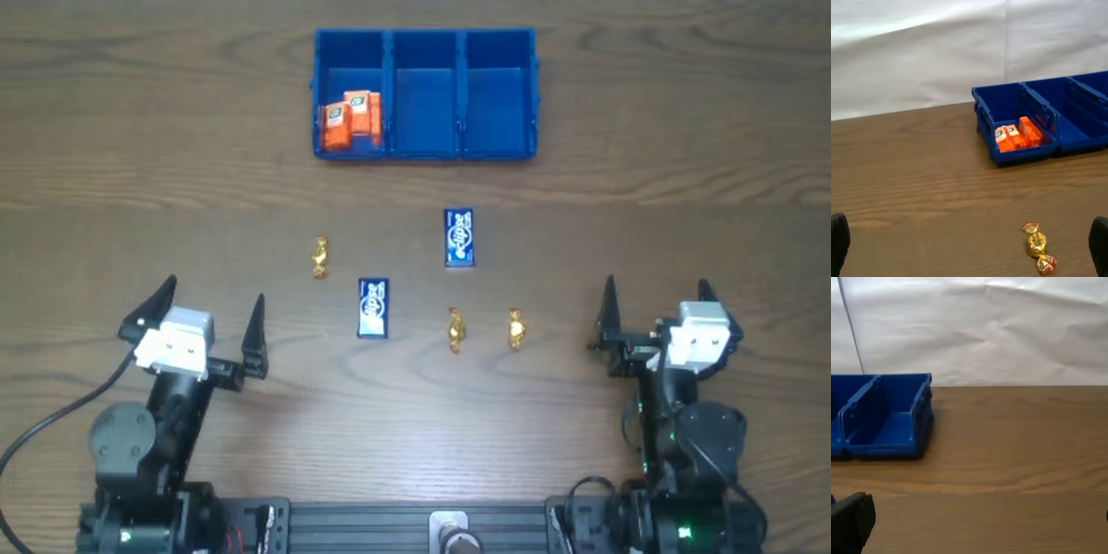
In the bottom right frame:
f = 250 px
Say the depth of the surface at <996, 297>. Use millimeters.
498 mm
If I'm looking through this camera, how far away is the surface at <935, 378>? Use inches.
23.4 in
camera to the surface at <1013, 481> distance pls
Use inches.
13.2 in
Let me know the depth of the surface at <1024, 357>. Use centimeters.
55.3 cm
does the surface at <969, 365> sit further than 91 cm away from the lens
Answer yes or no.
no
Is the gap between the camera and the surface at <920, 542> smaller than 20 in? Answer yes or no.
yes
